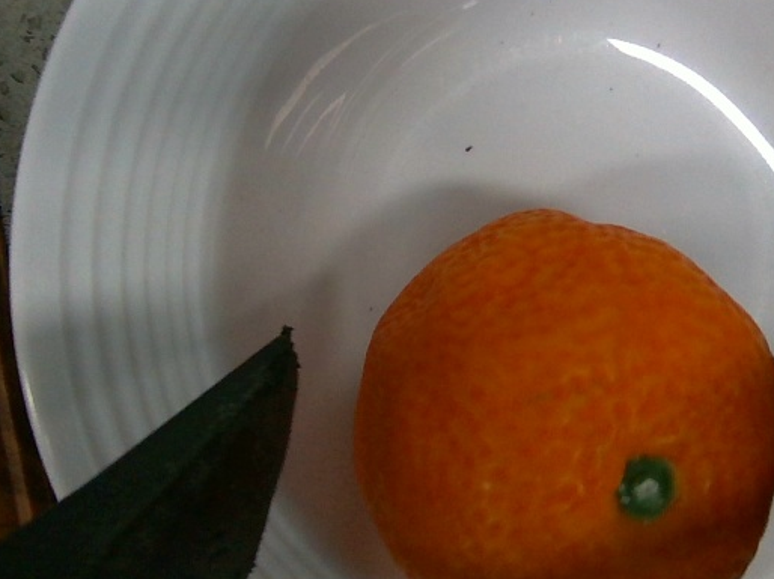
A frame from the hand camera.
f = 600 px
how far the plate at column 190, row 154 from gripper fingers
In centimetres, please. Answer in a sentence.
Distance is 7.0 centimeters.
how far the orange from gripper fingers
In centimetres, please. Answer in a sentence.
Distance is 2.5 centimeters.
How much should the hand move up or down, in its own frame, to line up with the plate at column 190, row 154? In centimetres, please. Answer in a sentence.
Go 2.9 centimeters up.
